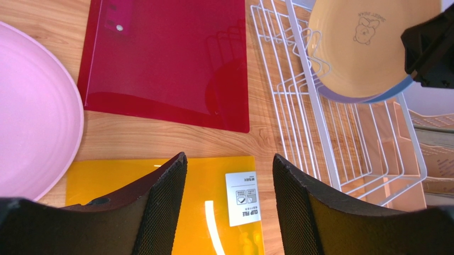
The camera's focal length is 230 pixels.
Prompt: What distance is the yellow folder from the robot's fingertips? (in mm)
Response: 181 mm

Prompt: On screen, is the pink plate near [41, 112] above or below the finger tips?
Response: above

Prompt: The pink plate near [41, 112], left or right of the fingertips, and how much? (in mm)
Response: 191 mm left

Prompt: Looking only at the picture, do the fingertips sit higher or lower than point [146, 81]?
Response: lower

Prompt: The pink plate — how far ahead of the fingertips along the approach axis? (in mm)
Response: 79 mm

